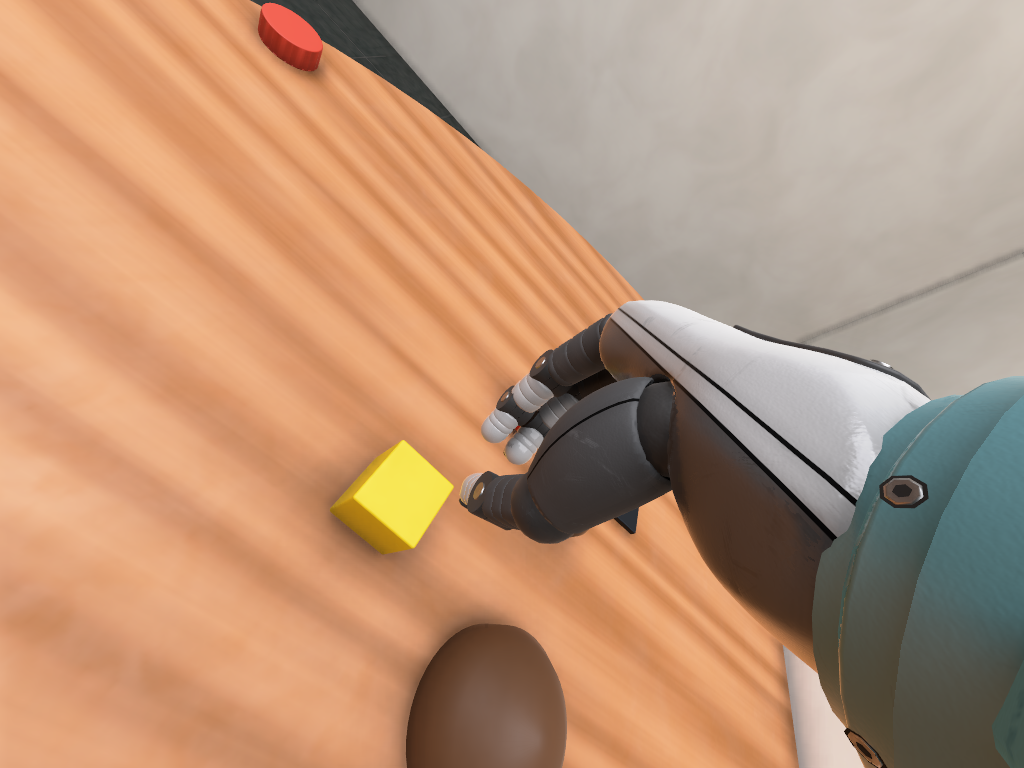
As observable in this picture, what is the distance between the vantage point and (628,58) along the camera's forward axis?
1.72 m

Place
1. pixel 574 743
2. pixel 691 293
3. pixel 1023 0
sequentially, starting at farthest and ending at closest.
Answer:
1. pixel 691 293
2. pixel 1023 0
3. pixel 574 743

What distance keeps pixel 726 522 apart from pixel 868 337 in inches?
103.72

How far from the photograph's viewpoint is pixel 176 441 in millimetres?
217

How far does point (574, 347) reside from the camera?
0.15 meters

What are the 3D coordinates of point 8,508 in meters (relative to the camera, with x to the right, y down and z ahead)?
(-0.230, 0.057, 0.171)

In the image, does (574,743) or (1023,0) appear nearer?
(574,743)

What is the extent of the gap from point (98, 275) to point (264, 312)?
84 millimetres

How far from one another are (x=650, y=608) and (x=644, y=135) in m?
2.16

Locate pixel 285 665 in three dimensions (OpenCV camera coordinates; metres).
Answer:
(-0.127, 0.157, 0.209)

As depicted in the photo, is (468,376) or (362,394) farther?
(468,376)

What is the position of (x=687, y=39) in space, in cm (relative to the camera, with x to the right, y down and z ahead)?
(75.8, -148.9, 161.6)

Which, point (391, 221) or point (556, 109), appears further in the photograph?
point (556, 109)

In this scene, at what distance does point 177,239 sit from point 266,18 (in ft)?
0.92

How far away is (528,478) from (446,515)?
222 mm

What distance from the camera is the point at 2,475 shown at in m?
0.17

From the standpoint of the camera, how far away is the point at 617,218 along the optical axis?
2.18 meters

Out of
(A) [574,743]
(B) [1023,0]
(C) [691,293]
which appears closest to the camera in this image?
(A) [574,743]

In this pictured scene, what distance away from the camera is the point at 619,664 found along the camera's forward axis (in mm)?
357

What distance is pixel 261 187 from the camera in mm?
316

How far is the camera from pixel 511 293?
48.2cm

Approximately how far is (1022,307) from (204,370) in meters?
2.63

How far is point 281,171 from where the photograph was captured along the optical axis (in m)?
0.34
